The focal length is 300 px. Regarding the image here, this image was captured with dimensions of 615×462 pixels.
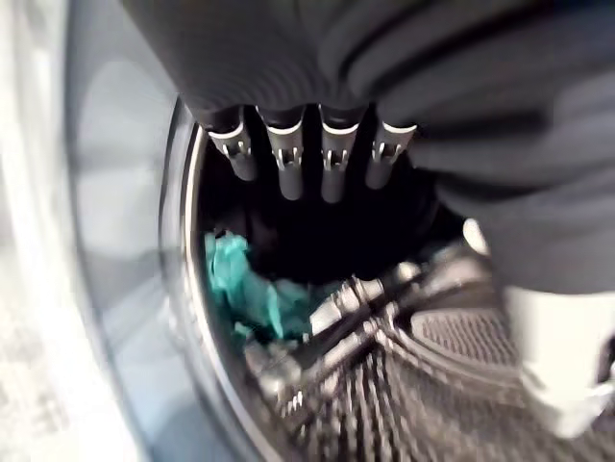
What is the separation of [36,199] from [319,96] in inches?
8.09

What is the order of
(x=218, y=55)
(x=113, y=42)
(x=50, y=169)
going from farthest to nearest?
1. (x=50, y=169)
2. (x=113, y=42)
3. (x=218, y=55)

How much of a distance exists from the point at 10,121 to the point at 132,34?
11.5 centimetres

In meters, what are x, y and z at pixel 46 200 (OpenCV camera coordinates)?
(-0.163, -0.028, 0.182)

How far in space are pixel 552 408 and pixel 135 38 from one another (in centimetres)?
22.0

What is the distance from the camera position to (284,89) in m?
0.072

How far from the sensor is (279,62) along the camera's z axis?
6.5 centimetres

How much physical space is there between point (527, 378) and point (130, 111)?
8.06 inches

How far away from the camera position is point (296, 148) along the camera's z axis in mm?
118

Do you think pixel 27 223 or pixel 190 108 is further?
pixel 27 223

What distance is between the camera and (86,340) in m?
0.187

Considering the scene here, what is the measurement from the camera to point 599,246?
0.062 m

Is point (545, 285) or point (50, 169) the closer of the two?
point (545, 285)

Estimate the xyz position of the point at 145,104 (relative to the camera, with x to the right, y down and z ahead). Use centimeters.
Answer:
(-8.6, -7.2, 15.1)

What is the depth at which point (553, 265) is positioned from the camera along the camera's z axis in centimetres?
6.7

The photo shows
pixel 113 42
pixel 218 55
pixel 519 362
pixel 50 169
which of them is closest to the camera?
pixel 218 55

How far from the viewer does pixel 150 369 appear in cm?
18.3

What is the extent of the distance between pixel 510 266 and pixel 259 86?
0.075m

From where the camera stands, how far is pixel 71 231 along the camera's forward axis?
0.587ft

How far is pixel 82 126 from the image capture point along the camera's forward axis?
0.162 m

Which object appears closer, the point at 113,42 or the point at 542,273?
the point at 542,273

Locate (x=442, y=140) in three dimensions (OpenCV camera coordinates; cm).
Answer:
(2.8, -2.4, 6.7)
